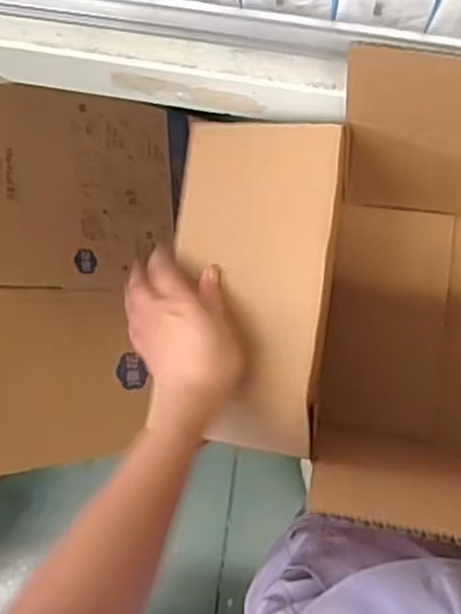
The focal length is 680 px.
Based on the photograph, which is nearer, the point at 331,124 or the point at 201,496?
the point at 331,124

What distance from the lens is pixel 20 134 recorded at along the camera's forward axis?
3.327 feet

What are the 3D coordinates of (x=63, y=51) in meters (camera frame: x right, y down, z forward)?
(-0.125, -0.194, 0.511)

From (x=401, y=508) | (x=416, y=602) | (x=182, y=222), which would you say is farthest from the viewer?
(x=401, y=508)

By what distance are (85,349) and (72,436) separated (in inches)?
5.24

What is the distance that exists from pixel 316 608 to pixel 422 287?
41.8cm

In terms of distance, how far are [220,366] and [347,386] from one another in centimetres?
31.8

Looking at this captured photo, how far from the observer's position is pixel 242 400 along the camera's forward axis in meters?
0.52

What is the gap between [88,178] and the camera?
3.575ft

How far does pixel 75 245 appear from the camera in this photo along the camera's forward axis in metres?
1.06

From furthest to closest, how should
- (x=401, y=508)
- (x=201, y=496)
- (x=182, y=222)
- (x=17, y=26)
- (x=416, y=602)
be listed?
1. (x=201, y=496)
2. (x=401, y=508)
3. (x=182, y=222)
4. (x=17, y=26)
5. (x=416, y=602)

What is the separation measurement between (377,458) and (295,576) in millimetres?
296

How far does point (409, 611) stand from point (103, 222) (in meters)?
0.82

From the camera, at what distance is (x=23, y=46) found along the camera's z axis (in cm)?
51.4

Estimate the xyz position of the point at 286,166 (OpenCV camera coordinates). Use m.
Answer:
(0.046, -0.113, 0.536)

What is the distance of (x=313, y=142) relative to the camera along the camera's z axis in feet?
1.72

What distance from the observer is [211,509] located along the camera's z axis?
4.265ft

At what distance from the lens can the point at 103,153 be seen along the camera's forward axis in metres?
1.11

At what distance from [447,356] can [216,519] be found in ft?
2.29

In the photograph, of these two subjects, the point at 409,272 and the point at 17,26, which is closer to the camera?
the point at 17,26

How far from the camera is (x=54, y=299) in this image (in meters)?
1.04

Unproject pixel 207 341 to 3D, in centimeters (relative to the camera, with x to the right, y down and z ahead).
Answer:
(-1.6, 2.5, 49.3)

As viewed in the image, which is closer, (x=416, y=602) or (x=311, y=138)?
(x=416, y=602)
